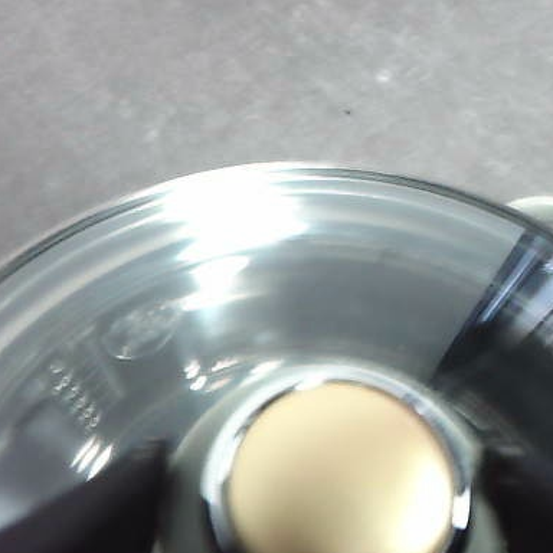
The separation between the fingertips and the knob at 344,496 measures 2.0 cm.
